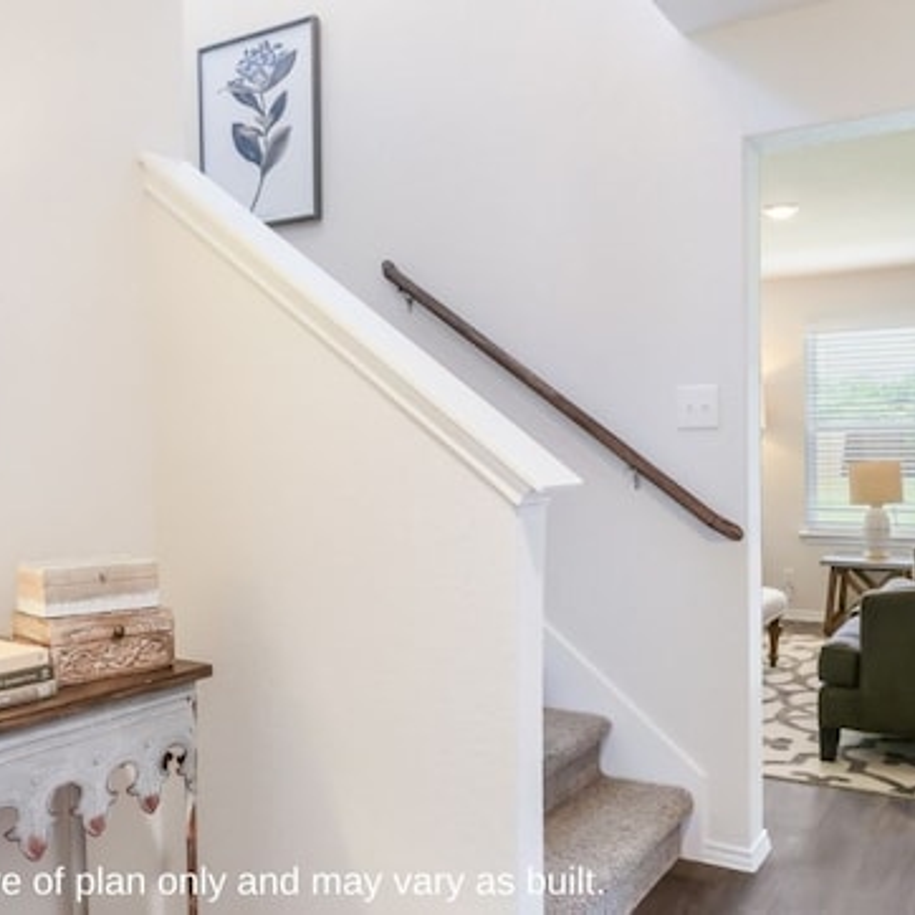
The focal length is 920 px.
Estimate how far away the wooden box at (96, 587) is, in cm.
157.6
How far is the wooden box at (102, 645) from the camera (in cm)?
157.0
